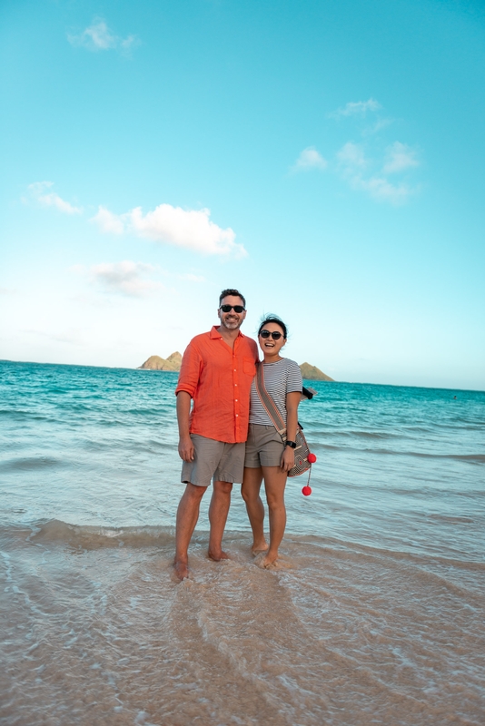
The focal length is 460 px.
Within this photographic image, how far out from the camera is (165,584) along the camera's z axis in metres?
3.57

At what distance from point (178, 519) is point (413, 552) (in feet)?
7.58

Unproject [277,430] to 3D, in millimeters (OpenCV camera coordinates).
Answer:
(310, 600, 4117)

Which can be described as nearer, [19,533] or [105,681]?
[105,681]

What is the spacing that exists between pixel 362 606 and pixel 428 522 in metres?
2.71

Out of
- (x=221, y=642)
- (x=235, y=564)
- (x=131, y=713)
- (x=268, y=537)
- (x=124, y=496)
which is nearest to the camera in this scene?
(x=131, y=713)

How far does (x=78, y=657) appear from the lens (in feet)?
8.25

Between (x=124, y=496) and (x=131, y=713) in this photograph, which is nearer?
(x=131, y=713)

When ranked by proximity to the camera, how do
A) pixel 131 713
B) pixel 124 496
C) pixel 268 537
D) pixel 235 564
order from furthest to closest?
pixel 124 496 → pixel 268 537 → pixel 235 564 → pixel 131 713

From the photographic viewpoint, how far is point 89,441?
413 inches

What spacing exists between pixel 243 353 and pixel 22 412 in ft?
44.8

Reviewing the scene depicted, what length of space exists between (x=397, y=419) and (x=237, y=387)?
824 inches

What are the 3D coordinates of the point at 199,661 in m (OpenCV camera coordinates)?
(-0.23, 1.62, 2.53)

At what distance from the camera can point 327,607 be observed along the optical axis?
10.7ft

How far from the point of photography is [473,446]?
44.5ft

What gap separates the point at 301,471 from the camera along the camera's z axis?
423 centimetres

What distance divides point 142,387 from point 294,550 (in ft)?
128

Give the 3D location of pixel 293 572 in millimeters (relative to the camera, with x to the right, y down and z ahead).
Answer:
(433, 1767, 3920)

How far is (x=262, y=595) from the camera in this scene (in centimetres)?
343

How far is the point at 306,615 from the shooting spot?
313cm

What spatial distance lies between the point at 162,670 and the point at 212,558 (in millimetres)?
1777

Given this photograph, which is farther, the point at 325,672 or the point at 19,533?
the point at 19,533

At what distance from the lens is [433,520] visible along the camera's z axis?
225 inches
